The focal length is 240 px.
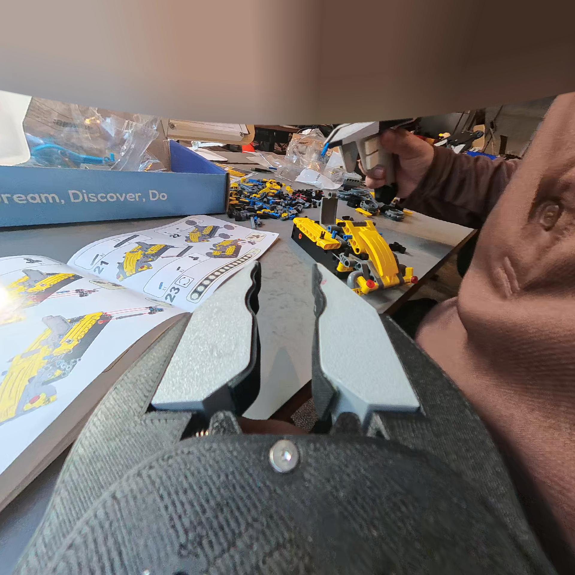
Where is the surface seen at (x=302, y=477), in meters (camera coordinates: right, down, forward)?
(0.003, 0.037, 0.047)

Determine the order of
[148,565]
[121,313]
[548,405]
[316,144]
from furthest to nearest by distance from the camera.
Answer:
[316,144] > [121,313] > [548,405] > [148,565]

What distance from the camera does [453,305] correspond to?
240 mm

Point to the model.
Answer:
(351, 249)

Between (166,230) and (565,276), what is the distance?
1.058 feet

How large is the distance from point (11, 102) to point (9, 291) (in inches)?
6.07

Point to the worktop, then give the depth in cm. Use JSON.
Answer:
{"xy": [286, 298], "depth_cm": 22.4}

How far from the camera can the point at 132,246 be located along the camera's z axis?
222mm

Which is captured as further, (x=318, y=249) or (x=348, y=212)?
(x=348, y=212)

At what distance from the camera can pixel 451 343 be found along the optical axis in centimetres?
18.2

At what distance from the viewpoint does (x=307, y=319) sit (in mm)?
205

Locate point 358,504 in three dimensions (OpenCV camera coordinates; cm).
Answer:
(1.3, 3.9, 4.3)

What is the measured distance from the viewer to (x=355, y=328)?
8.7 centimetres

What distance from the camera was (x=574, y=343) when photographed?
0.302 ft

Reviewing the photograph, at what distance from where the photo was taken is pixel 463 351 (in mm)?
162

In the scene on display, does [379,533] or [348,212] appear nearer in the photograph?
[379,533]

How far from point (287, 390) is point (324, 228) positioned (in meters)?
0.205

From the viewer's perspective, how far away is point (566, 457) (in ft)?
0.282

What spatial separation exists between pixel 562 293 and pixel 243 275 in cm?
14.5
